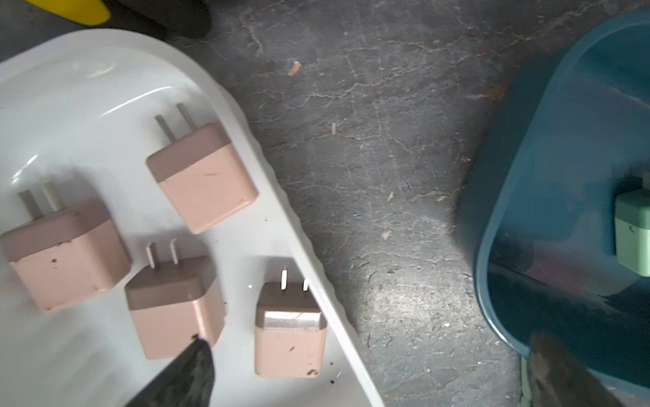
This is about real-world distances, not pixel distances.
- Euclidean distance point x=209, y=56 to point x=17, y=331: 16.4 centimetres
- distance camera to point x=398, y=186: 22.0 centimetres
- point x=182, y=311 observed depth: 20.9 centimetres
